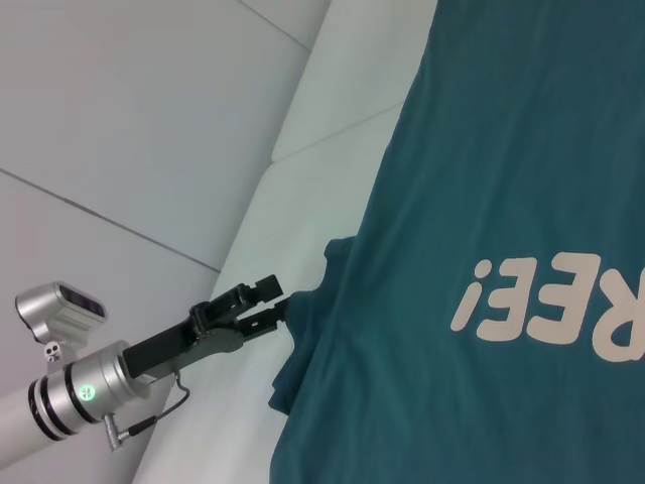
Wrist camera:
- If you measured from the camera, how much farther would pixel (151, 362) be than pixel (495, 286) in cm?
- 10.2 cm
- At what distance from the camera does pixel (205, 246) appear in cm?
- 90.3 cm
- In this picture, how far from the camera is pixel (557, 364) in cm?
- 33.0 cm
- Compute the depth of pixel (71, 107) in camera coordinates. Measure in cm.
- 79.5 cm
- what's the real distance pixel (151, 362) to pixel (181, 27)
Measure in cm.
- 53.8 cm
